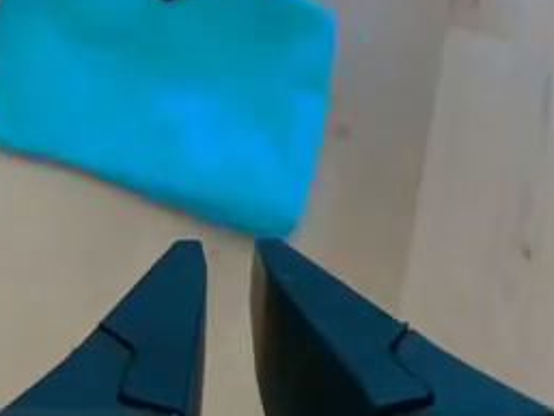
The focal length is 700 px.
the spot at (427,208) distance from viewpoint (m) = 0.42
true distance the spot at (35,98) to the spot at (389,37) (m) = 0.23
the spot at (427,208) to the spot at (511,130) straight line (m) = 0.08
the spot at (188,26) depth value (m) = 0.39
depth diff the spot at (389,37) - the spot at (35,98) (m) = 0.09
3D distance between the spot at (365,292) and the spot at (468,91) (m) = 0.15
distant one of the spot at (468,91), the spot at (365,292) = spot at (468,91)
